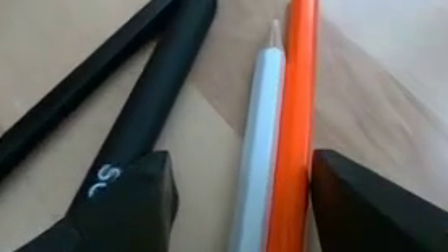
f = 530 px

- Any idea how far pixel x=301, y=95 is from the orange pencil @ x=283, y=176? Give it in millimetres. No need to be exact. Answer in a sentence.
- It comes to 18 mm.
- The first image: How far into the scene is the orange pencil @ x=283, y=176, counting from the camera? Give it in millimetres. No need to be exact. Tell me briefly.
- Close to 94 mm.
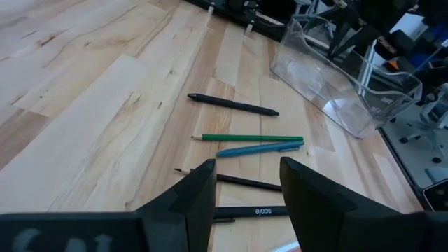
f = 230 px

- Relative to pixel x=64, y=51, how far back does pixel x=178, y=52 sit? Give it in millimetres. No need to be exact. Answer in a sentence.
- I'd say 104 mm.
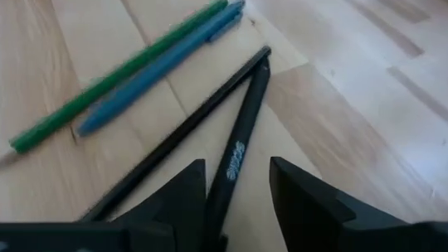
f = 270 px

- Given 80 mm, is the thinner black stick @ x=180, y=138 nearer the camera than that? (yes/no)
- no
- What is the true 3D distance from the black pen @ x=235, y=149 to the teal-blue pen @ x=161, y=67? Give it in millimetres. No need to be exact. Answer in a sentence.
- I'd say 66 mm.
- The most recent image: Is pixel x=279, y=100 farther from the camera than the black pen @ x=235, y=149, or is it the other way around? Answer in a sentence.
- The more distant is pixel x=279, y=100.
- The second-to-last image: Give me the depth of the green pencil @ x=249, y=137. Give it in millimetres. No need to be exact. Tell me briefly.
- Somewhere near 300 mm.
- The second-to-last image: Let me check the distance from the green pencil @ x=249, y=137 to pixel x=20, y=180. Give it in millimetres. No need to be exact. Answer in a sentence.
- I'd say 230 mm.
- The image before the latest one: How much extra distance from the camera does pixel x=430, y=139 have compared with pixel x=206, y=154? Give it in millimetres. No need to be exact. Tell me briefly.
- Estimated 2611 mm.
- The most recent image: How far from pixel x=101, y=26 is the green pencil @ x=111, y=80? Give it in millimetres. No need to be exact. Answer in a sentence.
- They're about 54 mm apart.
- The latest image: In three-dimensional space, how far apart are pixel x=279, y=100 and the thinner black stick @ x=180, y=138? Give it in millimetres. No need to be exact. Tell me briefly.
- About 62 mm.
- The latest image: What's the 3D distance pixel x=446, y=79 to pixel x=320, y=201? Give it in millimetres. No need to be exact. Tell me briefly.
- Best guess: 178 mm.
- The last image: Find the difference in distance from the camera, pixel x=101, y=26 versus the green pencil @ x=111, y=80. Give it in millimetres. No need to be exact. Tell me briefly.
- Roughly 30 mm.
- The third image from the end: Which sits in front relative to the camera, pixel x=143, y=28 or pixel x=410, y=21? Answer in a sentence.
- That would be pixel x=143, y=28.
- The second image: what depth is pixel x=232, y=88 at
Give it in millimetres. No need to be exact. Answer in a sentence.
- It's 377 mm away.
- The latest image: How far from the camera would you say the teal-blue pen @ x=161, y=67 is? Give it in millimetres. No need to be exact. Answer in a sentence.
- The depth is 152 mm.
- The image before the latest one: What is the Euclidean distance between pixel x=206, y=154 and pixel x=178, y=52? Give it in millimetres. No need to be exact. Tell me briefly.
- approx 216 mm
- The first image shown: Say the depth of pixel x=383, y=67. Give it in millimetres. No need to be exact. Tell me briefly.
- Estimated at 120 mm.
